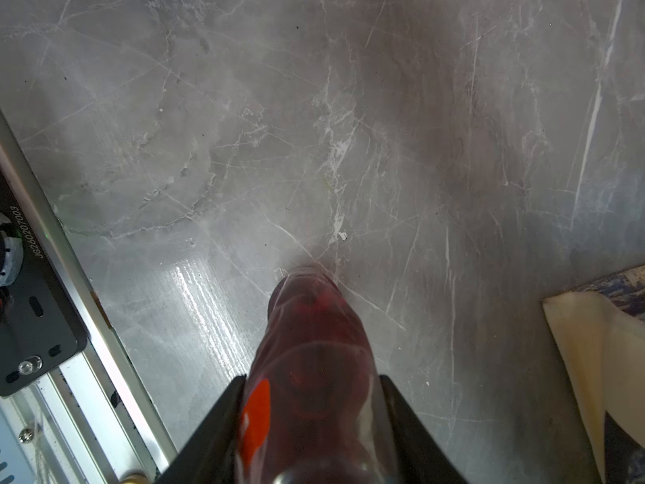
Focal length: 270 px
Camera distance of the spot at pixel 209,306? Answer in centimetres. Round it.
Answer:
22 centimetres.
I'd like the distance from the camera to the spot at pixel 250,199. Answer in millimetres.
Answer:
227 millimetres.
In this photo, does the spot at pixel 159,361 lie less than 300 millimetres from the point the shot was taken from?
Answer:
Yes.
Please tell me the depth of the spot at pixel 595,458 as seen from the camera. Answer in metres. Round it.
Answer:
0.25 metres.
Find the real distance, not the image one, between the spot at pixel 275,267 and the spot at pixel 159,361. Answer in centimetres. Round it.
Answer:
12 centimetres.
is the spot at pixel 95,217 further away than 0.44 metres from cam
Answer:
No.
